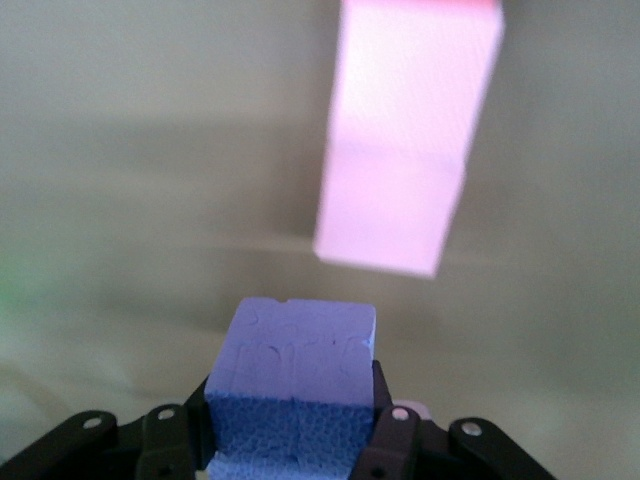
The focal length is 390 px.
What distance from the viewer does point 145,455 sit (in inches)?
3.87

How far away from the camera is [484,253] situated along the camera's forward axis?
9.95 inches

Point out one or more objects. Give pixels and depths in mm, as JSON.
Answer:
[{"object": "purple block", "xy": [295, 375], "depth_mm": 130}]

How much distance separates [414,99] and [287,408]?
0.430 feet

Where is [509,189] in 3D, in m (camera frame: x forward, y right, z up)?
(0.234, 0.113, 0.033)

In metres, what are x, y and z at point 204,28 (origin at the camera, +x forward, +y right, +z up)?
(0.214, -0.066, 0.120)

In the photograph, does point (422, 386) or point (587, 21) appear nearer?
point (587, 21)

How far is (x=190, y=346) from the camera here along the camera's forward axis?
0.317 meters

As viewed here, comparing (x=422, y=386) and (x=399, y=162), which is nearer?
(x=399, y=162)

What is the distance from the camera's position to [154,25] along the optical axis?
216mm

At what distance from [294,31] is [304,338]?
16.5 cm

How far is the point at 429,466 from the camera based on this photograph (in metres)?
0.105

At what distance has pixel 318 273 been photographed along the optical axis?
273 mm

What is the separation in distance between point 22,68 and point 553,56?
305 millimetres

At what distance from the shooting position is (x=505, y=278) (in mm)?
259

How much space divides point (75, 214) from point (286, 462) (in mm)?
240

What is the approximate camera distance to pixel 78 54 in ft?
0.747

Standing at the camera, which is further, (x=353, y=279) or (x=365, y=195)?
(x=353, y=279)
